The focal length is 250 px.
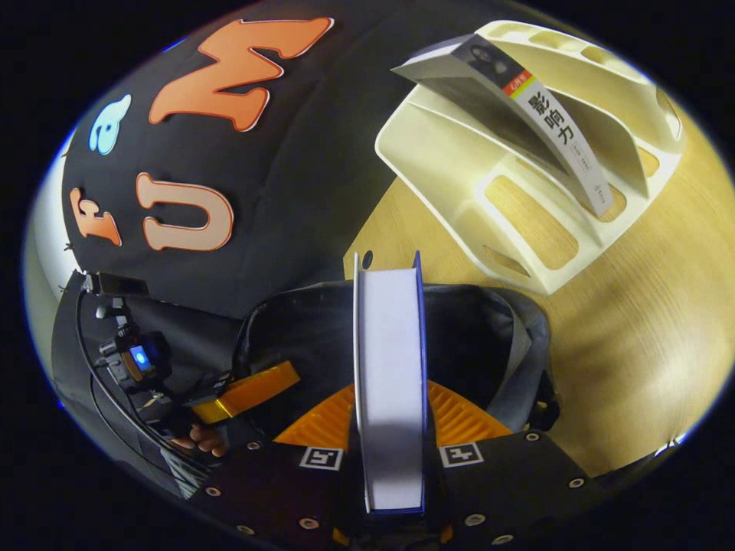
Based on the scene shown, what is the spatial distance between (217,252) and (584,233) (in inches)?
34.82

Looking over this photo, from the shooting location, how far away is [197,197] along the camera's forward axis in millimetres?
500

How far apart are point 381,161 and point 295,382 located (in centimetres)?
59.9

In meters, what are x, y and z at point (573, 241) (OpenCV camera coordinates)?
(0.225, -0.045, 0.196)

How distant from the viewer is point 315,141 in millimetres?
487

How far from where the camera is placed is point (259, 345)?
198 mm

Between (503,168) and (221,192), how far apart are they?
2.057 feet

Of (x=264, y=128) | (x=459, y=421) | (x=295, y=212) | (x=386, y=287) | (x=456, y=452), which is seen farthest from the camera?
(x=295, y=212)

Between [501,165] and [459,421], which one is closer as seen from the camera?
[459,421]

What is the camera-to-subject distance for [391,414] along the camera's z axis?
0.103m

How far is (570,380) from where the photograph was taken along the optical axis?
0.166 meters

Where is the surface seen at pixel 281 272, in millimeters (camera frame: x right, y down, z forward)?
(-322, -16, 877)

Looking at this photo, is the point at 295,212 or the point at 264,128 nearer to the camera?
the point at 264,128

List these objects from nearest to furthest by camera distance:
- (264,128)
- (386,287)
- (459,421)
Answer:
(459,421) → (386,287) → (264,128)

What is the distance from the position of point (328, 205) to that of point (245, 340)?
56.2 centimetres

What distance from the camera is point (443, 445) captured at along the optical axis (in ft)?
0.230

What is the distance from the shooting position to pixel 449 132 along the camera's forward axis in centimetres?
29.0

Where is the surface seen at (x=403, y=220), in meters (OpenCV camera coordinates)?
(0.082, -0.141, 0.541)

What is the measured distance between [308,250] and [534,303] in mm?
719

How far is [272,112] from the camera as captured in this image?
15.15 inches

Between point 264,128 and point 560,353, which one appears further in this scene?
point 264,128

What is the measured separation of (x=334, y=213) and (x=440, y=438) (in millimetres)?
700

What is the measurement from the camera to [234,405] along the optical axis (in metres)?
0.160
